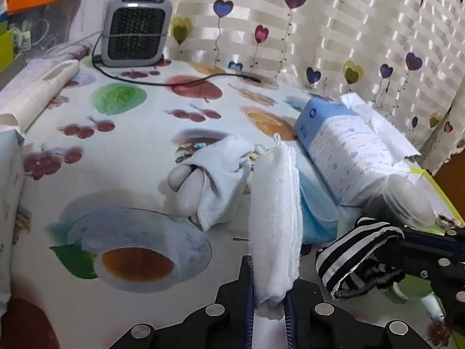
- grip width for the white towel at [276, 230]: 2.6 cm
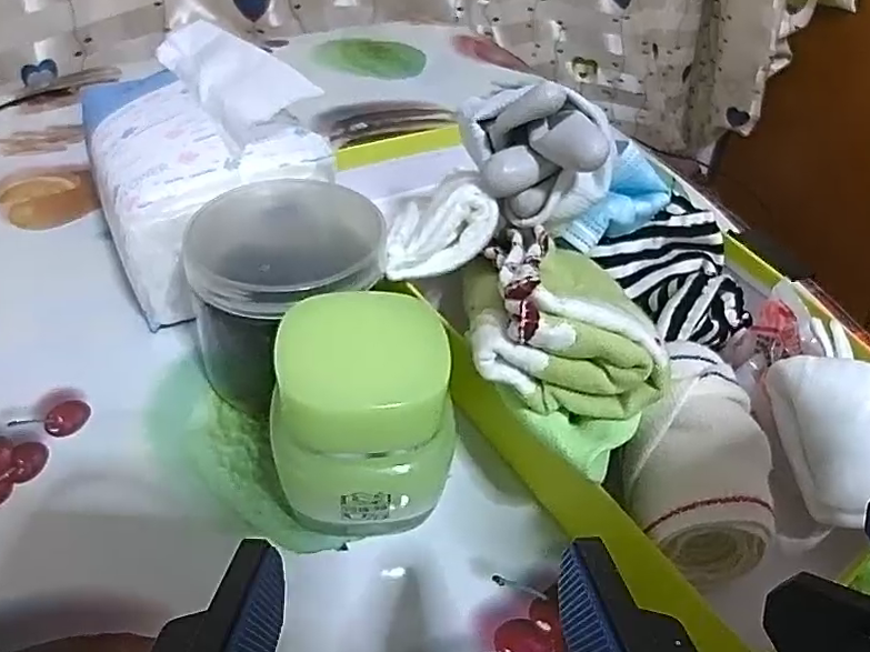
- grip width for the green-lidded jar at [360, 408]: 4.8 cm
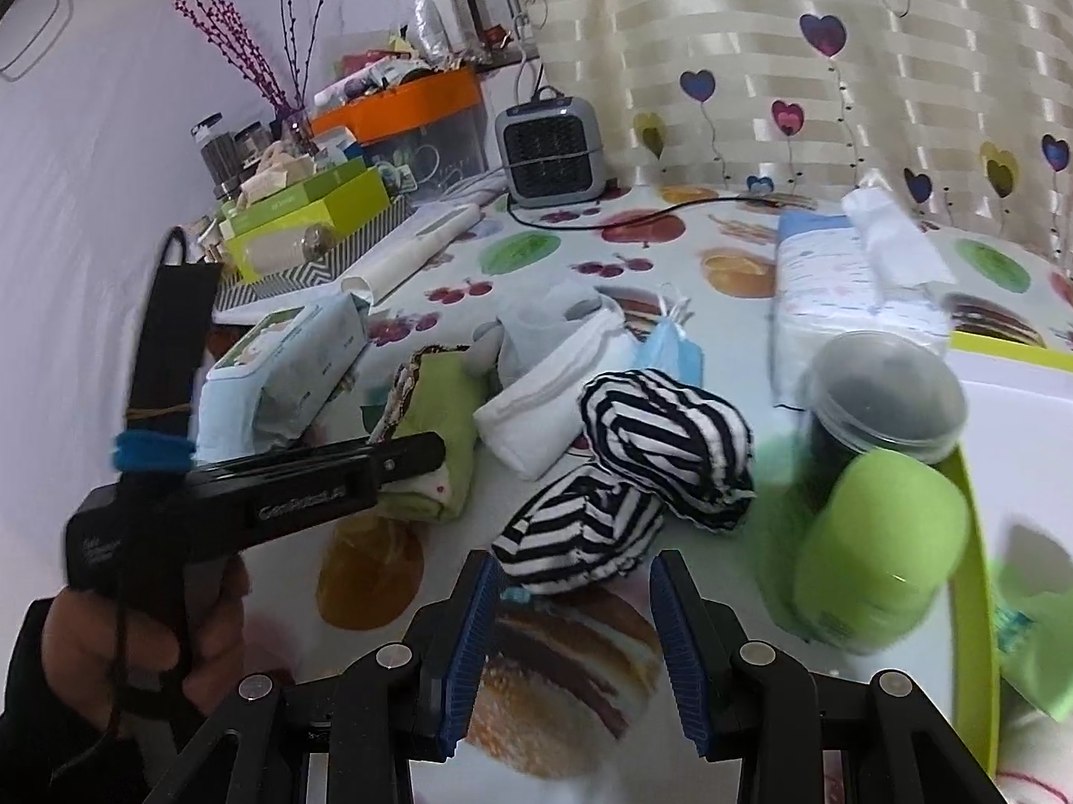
- grip width for the striped black-and-white cloth at [669, 437]: 4.6 cm
